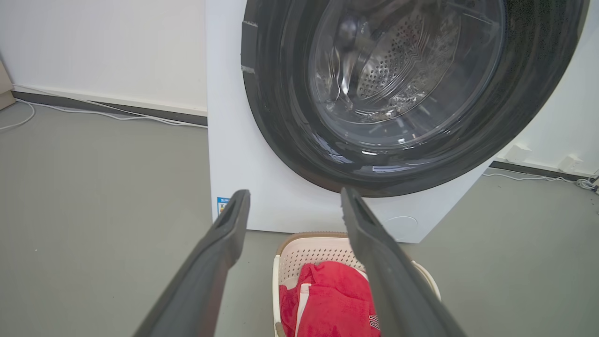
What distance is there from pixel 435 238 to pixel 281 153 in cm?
63.3

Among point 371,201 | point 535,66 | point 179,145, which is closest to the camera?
point 535,66

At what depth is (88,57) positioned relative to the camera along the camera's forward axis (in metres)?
0.843

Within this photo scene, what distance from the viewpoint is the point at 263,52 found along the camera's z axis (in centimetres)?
34.8

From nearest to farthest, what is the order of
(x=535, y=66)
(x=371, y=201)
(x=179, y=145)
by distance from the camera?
(x=535, y=66) < (x=371, y=201) < (x=179, y=145)

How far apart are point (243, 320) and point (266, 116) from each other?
0.431 meters

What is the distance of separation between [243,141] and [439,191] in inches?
18.94

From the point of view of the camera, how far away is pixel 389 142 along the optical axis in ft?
1.470

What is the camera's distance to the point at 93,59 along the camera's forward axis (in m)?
0.848

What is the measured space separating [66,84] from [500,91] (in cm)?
141.7

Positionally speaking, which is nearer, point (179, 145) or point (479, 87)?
point (479, 87)

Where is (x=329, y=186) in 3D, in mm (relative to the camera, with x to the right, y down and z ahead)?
(68, 55, 477)

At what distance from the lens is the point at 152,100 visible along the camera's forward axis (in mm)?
964

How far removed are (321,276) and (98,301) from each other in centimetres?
47.3

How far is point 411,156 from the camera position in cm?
44.6

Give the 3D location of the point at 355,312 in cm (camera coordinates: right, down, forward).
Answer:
(11.5, 30.0, 44.1)

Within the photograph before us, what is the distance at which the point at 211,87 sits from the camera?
39.5cm

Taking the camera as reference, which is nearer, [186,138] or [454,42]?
[454,42]

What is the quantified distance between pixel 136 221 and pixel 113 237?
0.208ft

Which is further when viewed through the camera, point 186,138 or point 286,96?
point 186,138

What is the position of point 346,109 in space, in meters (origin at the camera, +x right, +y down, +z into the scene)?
(0.094, -0.097, 0.432)

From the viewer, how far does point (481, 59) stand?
37.0 cm

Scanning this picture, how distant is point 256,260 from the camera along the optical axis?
58.5 centimetres
